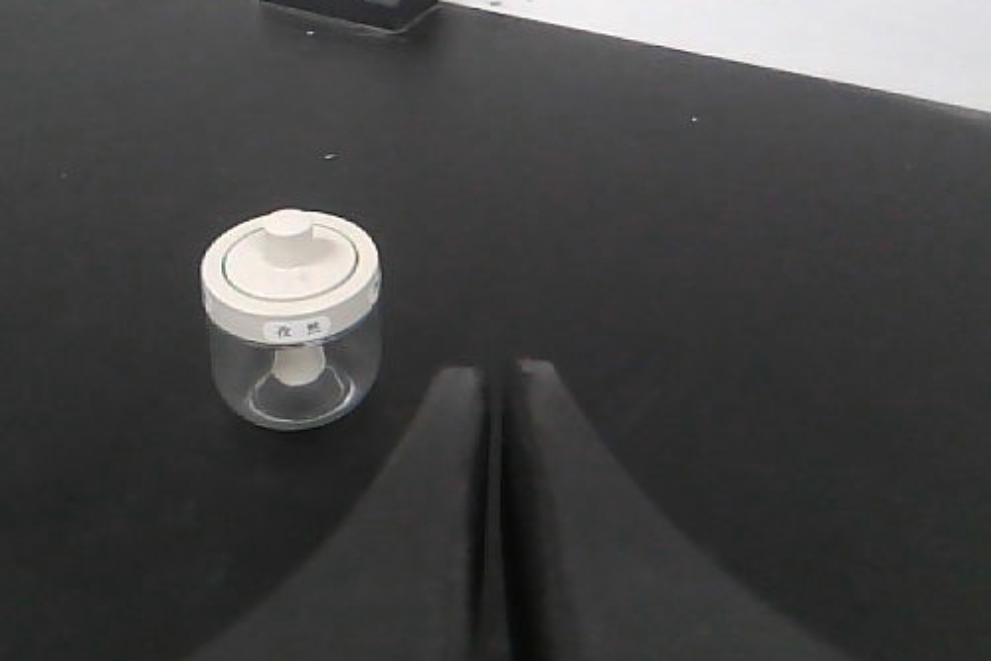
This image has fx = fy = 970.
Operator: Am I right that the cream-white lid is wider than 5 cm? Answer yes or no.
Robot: yes
